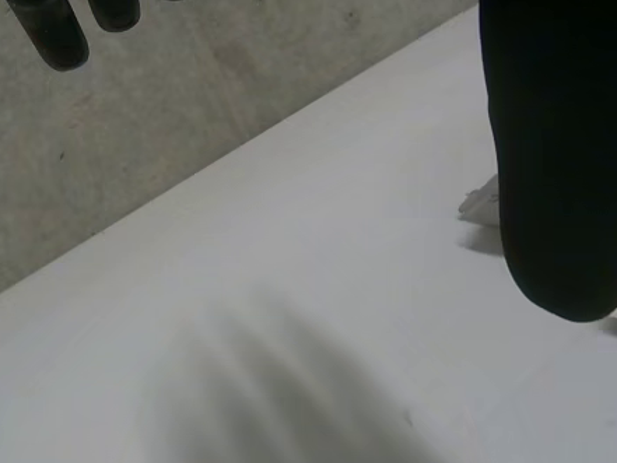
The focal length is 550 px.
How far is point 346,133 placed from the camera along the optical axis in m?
0.558

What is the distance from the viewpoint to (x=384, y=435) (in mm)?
217

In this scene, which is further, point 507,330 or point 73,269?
point 73,269

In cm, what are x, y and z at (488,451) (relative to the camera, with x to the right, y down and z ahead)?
(6.1, 7.5, 19.3)

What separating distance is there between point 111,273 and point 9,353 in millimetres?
107

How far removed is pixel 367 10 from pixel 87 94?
0.394m

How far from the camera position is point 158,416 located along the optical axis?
11.32 inches

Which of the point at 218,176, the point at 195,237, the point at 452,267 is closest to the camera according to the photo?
the point at 452,267

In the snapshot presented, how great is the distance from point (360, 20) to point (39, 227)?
19.58 inches

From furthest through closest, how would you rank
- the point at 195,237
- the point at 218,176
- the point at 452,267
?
the point at 218,176
the point at 195,237
the point at 452,267

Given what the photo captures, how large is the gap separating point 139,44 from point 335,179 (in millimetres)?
329

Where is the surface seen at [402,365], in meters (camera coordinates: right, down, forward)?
(0.040, 0.058, 0.244)

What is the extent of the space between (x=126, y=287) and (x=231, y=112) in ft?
1.029

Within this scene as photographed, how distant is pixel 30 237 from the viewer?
0.622 m

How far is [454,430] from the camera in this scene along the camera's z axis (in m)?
0.206

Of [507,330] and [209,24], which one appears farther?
[209,24]

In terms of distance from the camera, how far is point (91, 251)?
1.976 ft

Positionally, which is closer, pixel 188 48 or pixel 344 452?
pixel 344 452

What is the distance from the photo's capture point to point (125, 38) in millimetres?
618

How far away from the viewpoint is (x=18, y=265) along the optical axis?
2.047ft

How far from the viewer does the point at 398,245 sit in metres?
0.330

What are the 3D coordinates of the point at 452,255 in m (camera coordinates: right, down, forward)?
(0.077, 0.012, 0.298)

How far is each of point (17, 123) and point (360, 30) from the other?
0.458 metres
